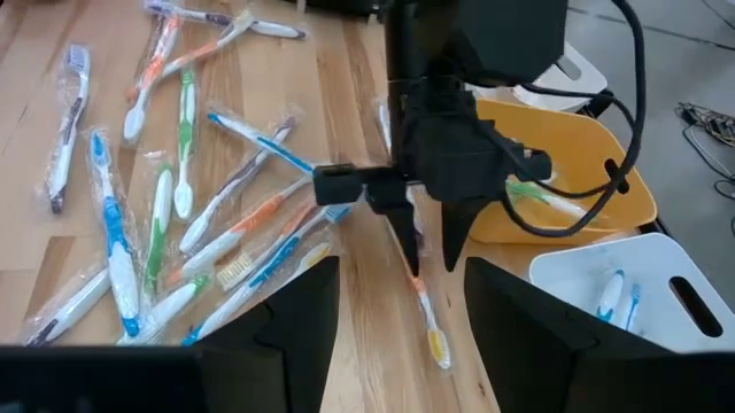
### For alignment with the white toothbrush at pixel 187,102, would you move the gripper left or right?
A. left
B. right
A

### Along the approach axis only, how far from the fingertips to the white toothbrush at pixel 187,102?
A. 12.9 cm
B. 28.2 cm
B

